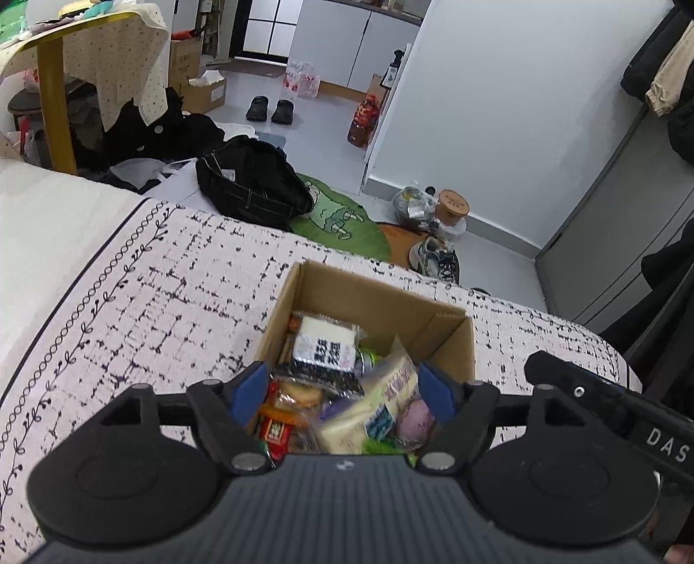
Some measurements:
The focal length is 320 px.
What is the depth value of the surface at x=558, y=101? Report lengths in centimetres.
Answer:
Somewhere near 85.2 cm.
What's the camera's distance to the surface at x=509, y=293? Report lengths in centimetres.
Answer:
It's roughly 120.4 cm from the lens.
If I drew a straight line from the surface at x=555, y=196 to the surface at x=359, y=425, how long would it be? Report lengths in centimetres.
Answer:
The distance is about 139.3 cm.
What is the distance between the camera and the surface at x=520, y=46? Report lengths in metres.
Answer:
Roughly 0.751 m from the viewpoint.
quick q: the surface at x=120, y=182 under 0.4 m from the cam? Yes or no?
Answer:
no
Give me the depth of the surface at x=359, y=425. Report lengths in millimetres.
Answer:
I'd say 219 mm.
